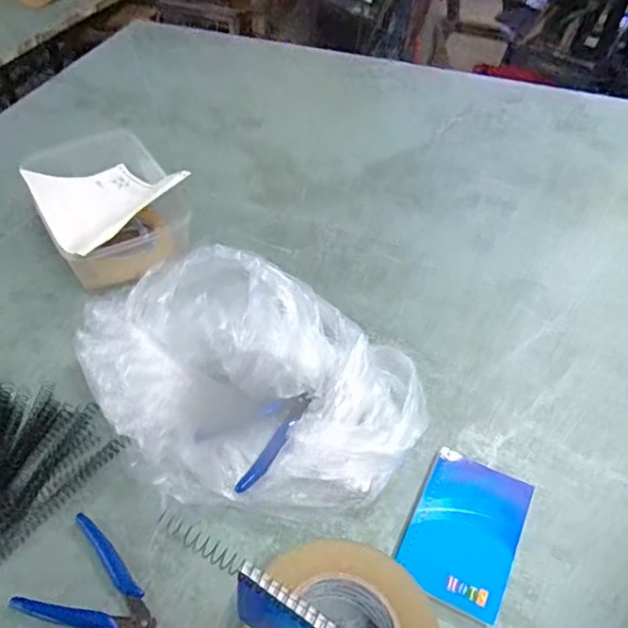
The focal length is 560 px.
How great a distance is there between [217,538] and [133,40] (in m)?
1.086

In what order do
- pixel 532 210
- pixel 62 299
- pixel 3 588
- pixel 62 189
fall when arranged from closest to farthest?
1. pixel 3 588
2. pixel 62 299
3. pixel 62 189
4. pixel 532 210

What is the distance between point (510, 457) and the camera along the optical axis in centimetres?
52.6

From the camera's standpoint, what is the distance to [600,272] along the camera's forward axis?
716 mm

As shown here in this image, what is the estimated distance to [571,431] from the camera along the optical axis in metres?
0.548

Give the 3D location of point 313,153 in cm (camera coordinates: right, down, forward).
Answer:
(-0.6, -23.4, 87.1)

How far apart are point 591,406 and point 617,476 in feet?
0.248

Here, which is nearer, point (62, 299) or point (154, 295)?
point (154, 295)

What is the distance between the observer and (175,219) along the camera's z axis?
2.108ft

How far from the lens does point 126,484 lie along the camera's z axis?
472mm

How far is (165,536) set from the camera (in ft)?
1.464

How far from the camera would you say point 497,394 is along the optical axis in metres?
0.574

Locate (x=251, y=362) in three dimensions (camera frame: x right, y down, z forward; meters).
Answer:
(-0.061, 0.047, 0.533)

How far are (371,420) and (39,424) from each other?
315 millimetres

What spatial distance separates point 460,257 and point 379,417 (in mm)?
319

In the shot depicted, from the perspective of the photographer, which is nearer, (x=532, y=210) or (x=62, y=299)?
(x=62, y=299)

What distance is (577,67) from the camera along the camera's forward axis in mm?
2008

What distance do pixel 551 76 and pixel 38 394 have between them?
2020 millimetres

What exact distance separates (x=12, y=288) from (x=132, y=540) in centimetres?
37.0

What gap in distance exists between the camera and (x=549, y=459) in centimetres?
52.5

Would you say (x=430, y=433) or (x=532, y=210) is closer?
(x=430, y=433)

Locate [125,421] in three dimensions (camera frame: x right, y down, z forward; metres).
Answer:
(-0.157, 0.089, 0.443)

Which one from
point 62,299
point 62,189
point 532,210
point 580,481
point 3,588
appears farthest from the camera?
point 532,210
